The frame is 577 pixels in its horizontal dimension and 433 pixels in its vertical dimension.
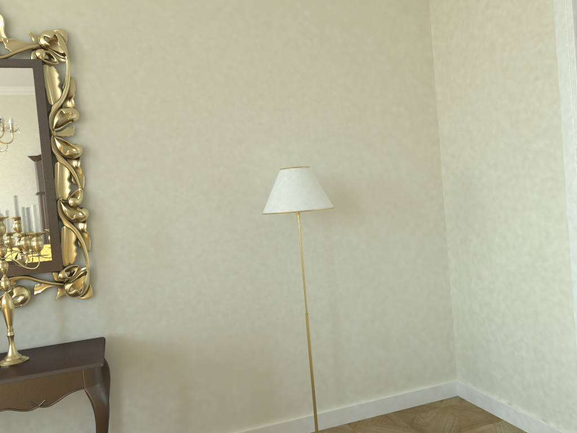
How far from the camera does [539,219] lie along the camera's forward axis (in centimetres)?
257

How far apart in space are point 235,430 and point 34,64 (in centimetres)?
221

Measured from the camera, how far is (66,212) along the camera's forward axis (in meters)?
2.48

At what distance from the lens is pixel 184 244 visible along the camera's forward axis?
2.74m

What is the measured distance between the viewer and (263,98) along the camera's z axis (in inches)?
114

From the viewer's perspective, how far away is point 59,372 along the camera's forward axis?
2.05 metres

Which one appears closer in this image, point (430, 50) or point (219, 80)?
point (219, 80)

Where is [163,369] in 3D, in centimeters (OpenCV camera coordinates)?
(-68, 83, 271)

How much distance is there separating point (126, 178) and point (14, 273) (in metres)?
0.70

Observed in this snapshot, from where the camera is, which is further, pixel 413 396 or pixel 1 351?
pixel 413 396

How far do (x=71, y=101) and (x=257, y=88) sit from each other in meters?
0.99

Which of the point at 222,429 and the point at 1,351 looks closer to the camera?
the point at 1,351

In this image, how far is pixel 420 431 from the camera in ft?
9.41

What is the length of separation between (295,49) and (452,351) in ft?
7.16

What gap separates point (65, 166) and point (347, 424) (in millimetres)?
2178

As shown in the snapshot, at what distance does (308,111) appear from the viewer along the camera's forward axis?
2.98 meters

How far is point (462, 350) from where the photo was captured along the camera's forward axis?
326cm

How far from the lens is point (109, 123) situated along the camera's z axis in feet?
8.56

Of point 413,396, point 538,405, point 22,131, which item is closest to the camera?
point 22,131

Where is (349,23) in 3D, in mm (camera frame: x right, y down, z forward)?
(371, -1182, 3062)

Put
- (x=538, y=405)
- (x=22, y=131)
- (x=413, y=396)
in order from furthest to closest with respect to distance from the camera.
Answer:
(x=413, y=396) → (x=538, y=405) → (x=22, y=131)

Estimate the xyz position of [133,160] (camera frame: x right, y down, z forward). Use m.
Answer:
(-0.82, -0.29, 2.65)

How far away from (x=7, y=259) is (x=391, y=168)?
2.20 metres
